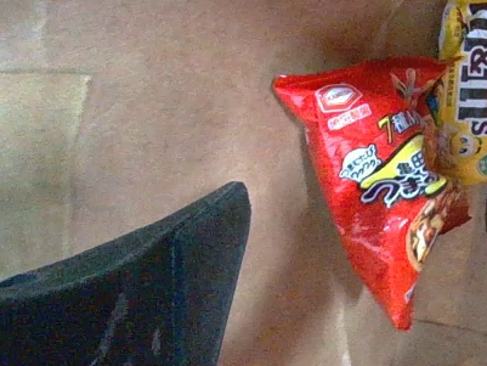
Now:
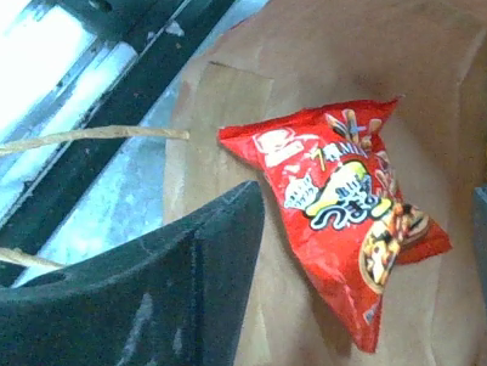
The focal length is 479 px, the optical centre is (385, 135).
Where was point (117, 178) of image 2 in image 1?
out of view
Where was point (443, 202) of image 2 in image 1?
hidden
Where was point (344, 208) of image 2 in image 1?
moved
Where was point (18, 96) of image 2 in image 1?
out of view
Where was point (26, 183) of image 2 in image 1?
out of view
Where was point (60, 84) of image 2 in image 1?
out of view
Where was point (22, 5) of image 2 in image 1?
out of view
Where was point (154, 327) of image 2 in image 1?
on the gripper
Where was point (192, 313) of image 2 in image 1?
on the gripper
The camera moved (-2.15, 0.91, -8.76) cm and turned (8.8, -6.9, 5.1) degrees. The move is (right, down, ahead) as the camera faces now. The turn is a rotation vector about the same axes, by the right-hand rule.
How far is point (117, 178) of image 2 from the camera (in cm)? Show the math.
Same point in image 1: out of view, so can't triangulate
Depth by eye ~ 23.2 cm
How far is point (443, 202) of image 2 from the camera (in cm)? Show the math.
Same point in image 1: hidden, so can't triangulate
Depth by eye ~ 35.3 cm
